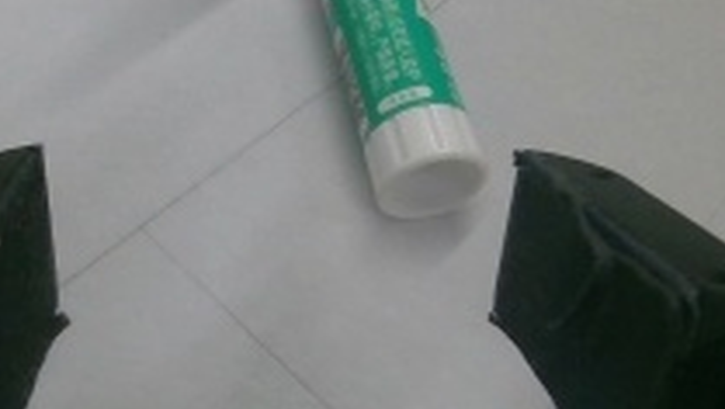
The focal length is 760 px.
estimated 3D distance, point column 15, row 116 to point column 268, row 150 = 2.6 inches.
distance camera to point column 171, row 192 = 7.0 inches.
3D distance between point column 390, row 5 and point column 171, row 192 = 2.7 inches.
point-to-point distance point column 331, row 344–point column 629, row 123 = 4.2 inches.
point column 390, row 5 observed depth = 7.5 inches.
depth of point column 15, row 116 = 7.1 inches.
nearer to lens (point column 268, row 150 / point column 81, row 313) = Point column 81, row 313.
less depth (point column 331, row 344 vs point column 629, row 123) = Point column 331, row 344.
